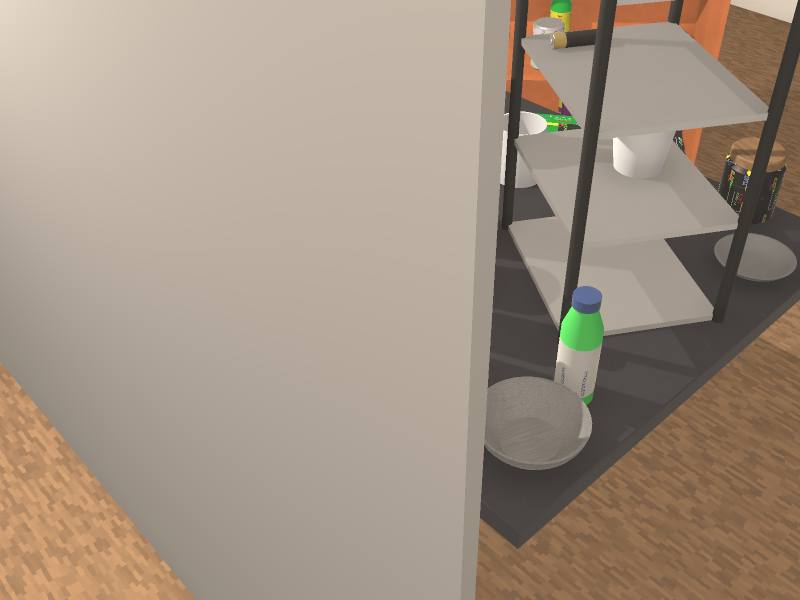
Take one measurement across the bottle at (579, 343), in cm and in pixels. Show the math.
Actual size ≈ 4.3 cm
Endpoints: (559, 340), (600, 347)
Size in pixels = √((600 - 559)² + (347 - 340)²) = 42 px
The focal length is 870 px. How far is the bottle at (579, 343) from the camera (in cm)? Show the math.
Depth = focal length × actual size / size in pixels = 870 × 4.3 / 42 = 89.1 cm
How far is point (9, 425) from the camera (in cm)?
214.2
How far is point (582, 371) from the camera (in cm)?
94.0
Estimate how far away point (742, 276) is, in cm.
112.2
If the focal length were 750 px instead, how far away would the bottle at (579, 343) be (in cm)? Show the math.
Depth = focal length × actual size / size in pixels = 750 × 4.3 / 42 = 76.8 cm
